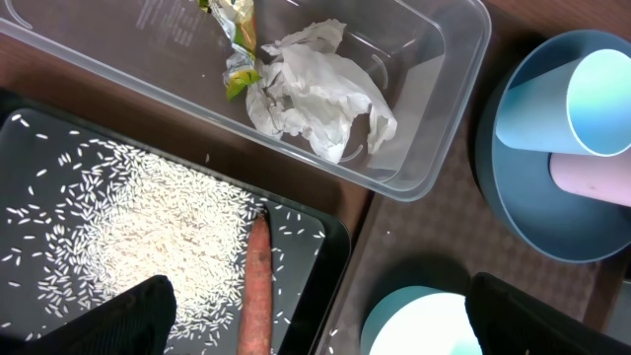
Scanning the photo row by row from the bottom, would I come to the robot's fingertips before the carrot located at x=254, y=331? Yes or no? No
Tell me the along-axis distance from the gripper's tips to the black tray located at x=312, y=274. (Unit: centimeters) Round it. About 14 cm
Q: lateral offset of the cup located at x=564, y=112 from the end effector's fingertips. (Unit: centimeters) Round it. Right by 18 cm
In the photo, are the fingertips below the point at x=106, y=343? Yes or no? No
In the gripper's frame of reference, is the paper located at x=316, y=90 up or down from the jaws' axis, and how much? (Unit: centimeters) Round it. Up by 3 cm
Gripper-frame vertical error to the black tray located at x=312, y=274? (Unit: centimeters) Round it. Down by 12 cm
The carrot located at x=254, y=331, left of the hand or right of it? Left
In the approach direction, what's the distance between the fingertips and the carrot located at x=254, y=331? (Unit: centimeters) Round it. About 10 cm
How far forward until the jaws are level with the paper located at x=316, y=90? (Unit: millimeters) About 147 mm
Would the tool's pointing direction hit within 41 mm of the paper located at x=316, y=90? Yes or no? Yes
